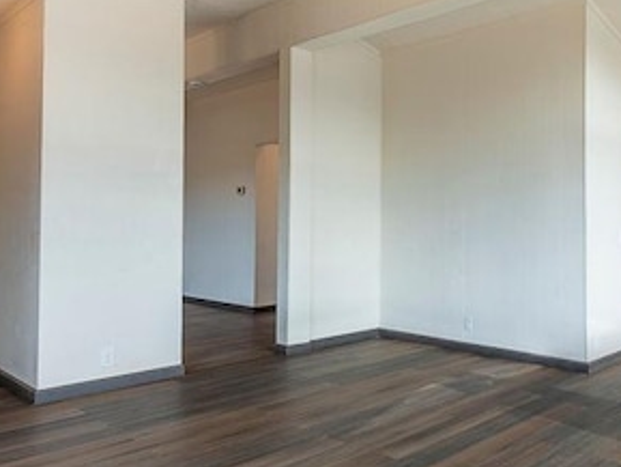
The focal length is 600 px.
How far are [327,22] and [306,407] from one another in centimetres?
304

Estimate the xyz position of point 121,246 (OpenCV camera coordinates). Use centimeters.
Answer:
(-134, 10, 491)

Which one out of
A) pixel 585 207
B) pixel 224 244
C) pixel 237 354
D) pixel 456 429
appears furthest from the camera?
pixel 224 244

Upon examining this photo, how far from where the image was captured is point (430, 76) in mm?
5975

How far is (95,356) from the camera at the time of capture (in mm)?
4815

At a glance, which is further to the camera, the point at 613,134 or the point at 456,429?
the point at 613,134

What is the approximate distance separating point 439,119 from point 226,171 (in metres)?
4.24

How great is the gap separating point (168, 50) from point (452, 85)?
2.54 meters

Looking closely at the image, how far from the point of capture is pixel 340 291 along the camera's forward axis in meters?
6.11

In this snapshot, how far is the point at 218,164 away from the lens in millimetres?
9516

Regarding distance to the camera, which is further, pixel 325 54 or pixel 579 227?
pixel 325 54

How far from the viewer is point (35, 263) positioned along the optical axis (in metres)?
4.66

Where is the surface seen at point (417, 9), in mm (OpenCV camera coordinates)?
(773, -1564, 4151)

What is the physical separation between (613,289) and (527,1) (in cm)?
263

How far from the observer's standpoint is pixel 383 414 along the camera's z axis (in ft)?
12.7

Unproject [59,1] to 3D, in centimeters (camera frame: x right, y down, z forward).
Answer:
(-166, -160, 468)

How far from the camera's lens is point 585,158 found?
458 centimetres

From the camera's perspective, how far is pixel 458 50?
5695 millimetres

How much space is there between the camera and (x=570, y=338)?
15.3 feet

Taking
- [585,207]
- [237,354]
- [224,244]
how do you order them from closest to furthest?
[585,207], [237,354], [224,244]

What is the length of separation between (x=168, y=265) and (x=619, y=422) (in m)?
3.56

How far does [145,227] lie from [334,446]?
2453 mm
